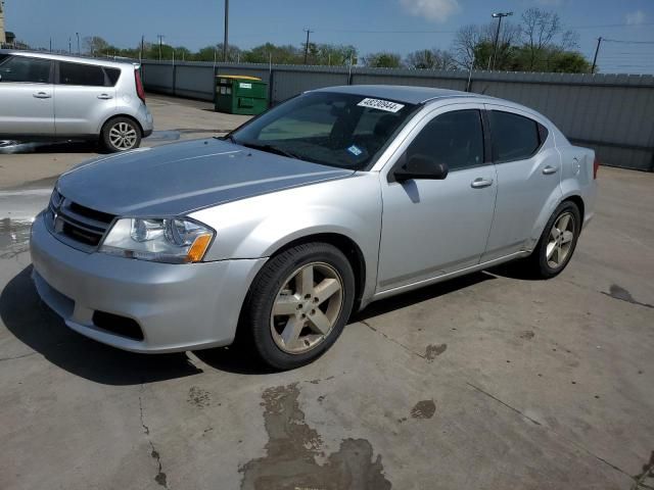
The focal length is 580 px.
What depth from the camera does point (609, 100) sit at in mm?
14750

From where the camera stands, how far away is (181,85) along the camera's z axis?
3222 centimetres

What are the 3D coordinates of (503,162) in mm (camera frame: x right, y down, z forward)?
(1321, -616, 4332)

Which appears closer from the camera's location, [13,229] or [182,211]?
[182,211]

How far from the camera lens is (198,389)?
3.03 m

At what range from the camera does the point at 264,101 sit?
74.7 ft

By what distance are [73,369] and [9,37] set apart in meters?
39.3

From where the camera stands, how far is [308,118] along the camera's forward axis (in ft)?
14.2

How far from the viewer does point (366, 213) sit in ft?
11.0

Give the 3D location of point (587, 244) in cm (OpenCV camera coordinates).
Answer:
(301, -1, 669)

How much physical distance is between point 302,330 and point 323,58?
78.2m

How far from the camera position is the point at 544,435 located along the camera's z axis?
2928mm

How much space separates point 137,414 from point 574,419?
89.1 inches

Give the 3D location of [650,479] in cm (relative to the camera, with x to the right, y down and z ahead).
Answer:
(150, 109, 268)

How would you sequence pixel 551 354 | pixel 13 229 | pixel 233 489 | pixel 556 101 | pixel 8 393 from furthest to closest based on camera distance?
pixel 556 101
pixel 13 229
pixel 551 354
pixel 8 393
pixel 233 489

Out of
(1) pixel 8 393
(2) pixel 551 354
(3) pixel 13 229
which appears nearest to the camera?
(1) pixel 8 393

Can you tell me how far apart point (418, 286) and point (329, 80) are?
68.2 ft

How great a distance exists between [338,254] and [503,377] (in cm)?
125

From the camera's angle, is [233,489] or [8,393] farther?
[8,393]

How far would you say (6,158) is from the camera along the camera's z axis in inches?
349

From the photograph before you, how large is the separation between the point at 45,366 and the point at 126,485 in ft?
3.58

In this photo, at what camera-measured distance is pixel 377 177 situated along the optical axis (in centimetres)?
345

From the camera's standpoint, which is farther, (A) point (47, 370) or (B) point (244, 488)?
(A) point (47, 370)
